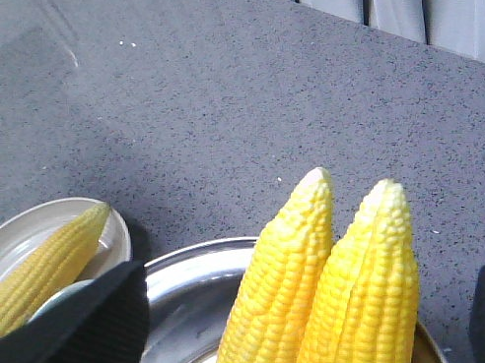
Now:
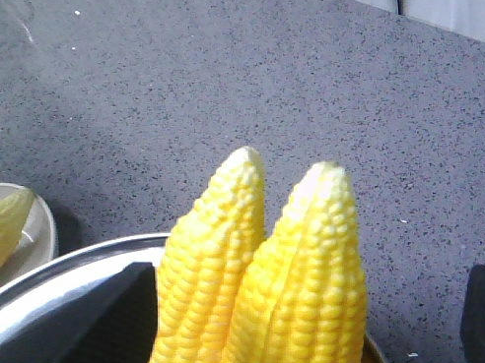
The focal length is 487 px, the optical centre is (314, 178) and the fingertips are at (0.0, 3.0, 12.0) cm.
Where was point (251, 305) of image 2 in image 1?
[334, 286]
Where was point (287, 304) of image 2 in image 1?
[362, 285]
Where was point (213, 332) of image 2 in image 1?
[296, 312]
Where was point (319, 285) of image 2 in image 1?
[386, 271]
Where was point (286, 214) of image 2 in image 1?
[359, 218]
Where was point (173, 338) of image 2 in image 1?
[266, 316]
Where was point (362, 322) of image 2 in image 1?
[415, 302]
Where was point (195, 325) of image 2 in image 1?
[283, 305]
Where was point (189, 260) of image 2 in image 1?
[279, 254]
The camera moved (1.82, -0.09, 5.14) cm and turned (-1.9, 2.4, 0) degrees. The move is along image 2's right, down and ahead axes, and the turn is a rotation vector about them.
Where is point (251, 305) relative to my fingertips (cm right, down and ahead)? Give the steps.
Match in image 1: (334, 286)
Lens distortion: small
Without the rotation = (334, 286) rotated by (1.9, -2.4, 0) degrees = (314, 269)
Disparity in x = 314 − 251 = 63 px
Pixels from centre = 314 − 314 = 0 px
Depth = (focal length × move right − pixels from centre × move ahead) / disparity = (487 × 1.82 − 0 × 5.14) / 63 = (886.34 − 0) / 63 = 886.34 / 63 = 14.1 cm
Right of the camera = (x − centre x) × depth / focal length = (251 − 314) × 14.1 / 487 = -1.8 cm
Down from the camera = (y − centre y) × depth / focal length = (305 − 178) × 14.1 / 487 = 3.7 cm
Offset = (right, down, depth) − fingertips = (-1.8, 3.7, 14.1) − (0.0, 3.0, 12.0) = (-1.8, 0.7, 2.1) cm
Would closing now pinch that exact spot? no
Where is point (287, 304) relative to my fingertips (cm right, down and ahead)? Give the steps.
Match in image 1: (362, 285)
Lens distortion: small
Without the rotation = (362, 285) rotated by (1.9, -2.4, 0) degrees = (341, 268)
Disparity in x = 341 − 287 = 54 px
Pixels from centre = 341 − 314 = 27 px
Depth = (focal length × move right − pixels from centre × move ahead) / disparity = (487 × 1.82 − 27 × 5.14) / 54 = (886.34 − 138.78) / 54 = 747.56 / 54 = 13.8 cm
Right of the camera = (x − centre x) × depth / focal length = (287 − 314) × 13.8 / 487 = -0.8 cm
Down from the camera = (y − centre y) × depth / focal length = (304 − 178) × 13.8 / 487 = 3.6 cm
Offset = (right, down, depth) − fingertips = (-0.8, 3.6, 13.8) − (0.0, 3.0, 12.0) = (-0.8, 0.6, 1.8) cm
Would closing now pinch that exact spot? maybe
